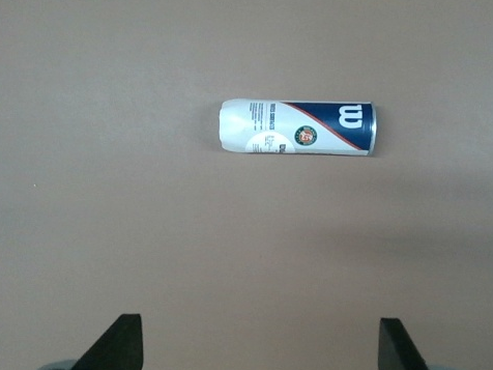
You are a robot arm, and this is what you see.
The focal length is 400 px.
> Looking down the gripper's axis, how far ahead of the tips is the can at [255, 126]?
(A) 0.557 m
(B) 0.392 m
B
> For alignment with the can at [255, 126], would you move the gripper left or right?
(A) left
(B) right
A
